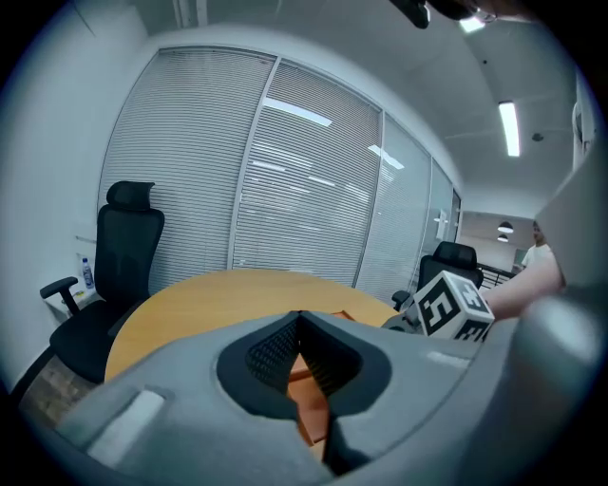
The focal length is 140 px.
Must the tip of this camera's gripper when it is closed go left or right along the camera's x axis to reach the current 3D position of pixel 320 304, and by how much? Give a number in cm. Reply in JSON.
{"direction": "right", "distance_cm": 6.6}

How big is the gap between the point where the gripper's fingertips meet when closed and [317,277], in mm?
818

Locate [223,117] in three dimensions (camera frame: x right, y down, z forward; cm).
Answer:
(-52.1, -81.9, 68.9)

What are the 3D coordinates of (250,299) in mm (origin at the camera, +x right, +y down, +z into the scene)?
(-205, 224, 514)

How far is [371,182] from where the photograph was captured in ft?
3.871

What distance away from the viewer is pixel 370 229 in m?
1.238

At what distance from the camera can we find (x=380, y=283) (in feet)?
4.833

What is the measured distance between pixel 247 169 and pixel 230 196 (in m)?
0.200

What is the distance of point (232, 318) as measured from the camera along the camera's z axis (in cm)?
38.6

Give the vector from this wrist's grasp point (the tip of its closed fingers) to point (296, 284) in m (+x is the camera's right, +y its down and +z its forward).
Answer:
(-0.042, 0.176, 0.639)

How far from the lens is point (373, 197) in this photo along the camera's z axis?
47.75 inches

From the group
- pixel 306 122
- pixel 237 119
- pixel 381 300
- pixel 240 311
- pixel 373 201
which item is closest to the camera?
pixel 240 311

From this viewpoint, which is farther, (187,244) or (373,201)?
(373,201)

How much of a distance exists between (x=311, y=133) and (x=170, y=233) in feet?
3.905

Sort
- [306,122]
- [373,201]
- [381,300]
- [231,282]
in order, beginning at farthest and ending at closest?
[381,300] → [373,201] → [306,122] → [231,282]

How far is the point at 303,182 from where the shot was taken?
964 mm

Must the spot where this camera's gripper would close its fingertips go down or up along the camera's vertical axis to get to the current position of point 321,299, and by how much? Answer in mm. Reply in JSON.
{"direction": "down", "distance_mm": 212}

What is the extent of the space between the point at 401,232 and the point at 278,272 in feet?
4.719

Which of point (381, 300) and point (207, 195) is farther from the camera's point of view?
point (381, 300)

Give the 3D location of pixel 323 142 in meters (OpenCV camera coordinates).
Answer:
(0.153, -0.753, 0.956)

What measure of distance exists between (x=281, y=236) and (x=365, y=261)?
848 mm

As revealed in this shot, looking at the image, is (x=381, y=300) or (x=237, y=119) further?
(x=381, y=300)

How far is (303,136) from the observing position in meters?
0.894

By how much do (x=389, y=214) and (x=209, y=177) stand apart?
1589 mm

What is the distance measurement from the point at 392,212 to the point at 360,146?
0.734 m

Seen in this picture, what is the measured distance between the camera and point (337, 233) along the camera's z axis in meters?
1.143

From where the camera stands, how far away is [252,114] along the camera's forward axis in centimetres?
74.7
